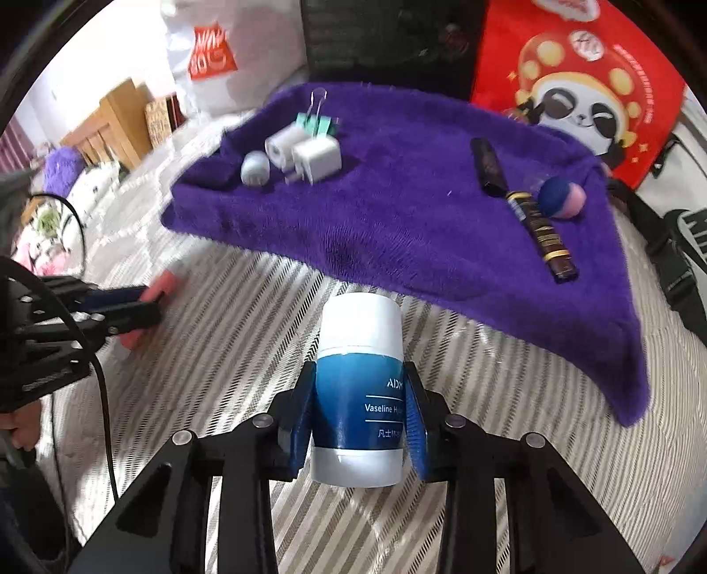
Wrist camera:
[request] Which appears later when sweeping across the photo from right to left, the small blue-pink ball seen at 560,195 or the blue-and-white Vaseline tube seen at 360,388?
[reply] the blue-and-white Vaseline tube
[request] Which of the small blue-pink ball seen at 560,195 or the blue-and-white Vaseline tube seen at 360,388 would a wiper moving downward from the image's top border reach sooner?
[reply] the small blue-pink ball
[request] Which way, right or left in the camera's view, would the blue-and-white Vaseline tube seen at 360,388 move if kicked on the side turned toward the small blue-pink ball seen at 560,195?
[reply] left
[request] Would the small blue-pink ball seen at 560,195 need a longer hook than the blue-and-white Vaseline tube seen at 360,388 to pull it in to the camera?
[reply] yes
